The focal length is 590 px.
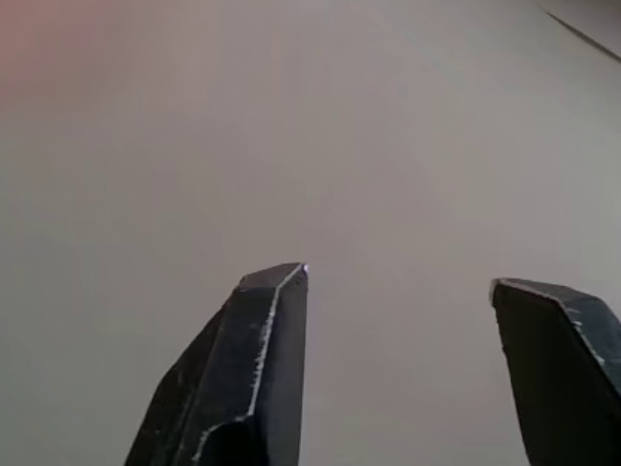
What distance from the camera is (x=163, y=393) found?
2.73 inches

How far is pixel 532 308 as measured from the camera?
0.273 ft

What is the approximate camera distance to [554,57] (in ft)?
0.713

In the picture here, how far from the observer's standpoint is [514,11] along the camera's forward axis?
22.6 centimetres

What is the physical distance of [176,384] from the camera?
0.069m

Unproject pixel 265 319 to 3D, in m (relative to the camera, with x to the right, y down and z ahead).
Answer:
(-0.006, 0.011, 0.075)

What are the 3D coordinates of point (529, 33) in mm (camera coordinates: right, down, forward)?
(84, -76, 221)

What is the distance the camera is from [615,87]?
0.709ft

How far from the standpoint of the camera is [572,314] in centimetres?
7.2

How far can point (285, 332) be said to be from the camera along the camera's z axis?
79 millimetres

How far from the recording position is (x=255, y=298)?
7.9cm
